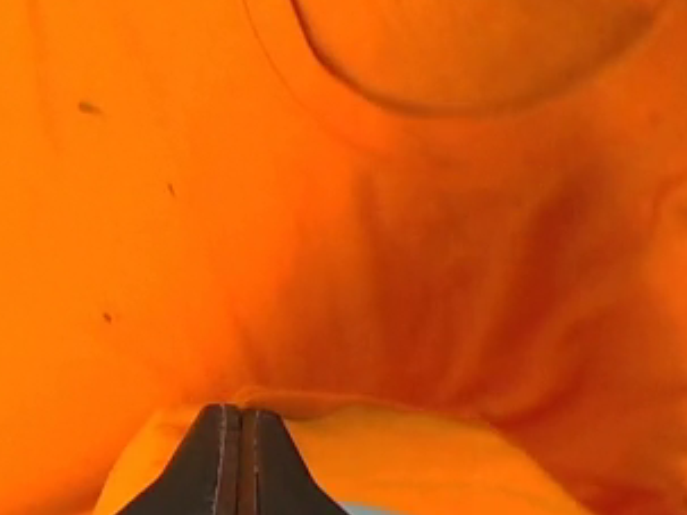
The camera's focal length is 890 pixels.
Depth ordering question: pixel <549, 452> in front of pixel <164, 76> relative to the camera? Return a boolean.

True

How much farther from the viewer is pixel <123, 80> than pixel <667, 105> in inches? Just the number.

3.3

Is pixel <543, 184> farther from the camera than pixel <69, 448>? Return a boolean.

False

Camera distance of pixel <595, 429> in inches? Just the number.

10.1

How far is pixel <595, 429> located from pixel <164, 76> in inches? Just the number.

7.1

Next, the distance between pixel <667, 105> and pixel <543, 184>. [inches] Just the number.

1.5

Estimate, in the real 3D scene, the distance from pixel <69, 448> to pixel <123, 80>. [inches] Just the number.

6.4

